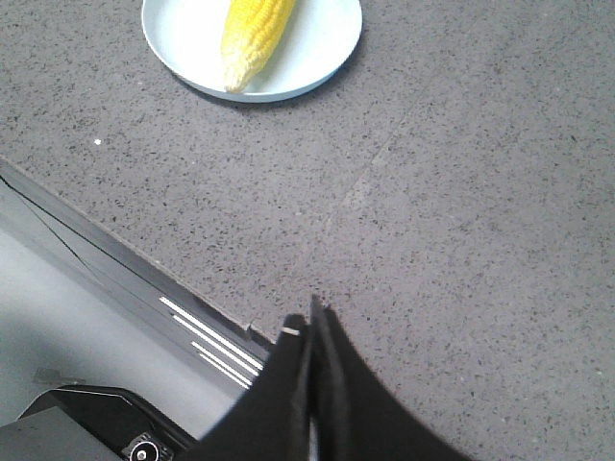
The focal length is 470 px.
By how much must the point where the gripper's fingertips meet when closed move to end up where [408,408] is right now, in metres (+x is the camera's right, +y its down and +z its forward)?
(0.059, 0.081, 0.169)

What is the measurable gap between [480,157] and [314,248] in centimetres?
15.5

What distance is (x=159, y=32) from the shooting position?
1.307 ft

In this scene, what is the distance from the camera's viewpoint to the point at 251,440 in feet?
0.216

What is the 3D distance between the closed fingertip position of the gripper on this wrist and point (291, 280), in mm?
200

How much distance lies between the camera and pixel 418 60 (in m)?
0.417

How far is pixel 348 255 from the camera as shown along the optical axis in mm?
327

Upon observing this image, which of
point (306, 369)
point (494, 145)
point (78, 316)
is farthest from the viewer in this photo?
point (78, 316)

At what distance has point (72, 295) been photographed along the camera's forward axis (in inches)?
48.12

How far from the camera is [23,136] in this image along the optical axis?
0.353m

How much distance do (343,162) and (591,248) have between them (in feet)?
0.619

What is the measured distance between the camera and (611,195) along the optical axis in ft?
1.200

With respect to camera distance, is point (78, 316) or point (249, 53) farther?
point (78, 316)

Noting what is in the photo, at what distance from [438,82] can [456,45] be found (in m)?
0.050

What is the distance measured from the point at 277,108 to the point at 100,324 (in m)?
1.012

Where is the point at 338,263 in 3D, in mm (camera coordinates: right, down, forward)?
(23, 30, 324)

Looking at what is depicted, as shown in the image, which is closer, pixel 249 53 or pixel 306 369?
pixel 306 369

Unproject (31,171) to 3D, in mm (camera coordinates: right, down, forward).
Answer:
(-195, -34, 340)

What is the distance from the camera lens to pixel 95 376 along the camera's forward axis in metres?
1.140

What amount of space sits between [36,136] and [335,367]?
348mm

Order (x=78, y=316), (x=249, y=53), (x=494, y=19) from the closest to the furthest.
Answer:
(x=249, y=53), (x=494, y=19), (x=78, y=316)

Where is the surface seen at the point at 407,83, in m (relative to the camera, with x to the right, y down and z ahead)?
(0.088, -0.116, 0.404)

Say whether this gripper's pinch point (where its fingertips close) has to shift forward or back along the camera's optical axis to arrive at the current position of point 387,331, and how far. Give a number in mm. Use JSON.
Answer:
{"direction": "forward", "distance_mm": 189}

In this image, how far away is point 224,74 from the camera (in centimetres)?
35.3

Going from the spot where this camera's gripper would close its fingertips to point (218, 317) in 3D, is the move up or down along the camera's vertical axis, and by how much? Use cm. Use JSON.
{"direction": "down", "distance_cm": 3.4}

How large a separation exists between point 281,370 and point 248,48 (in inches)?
12.24

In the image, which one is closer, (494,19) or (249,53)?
(249,53)
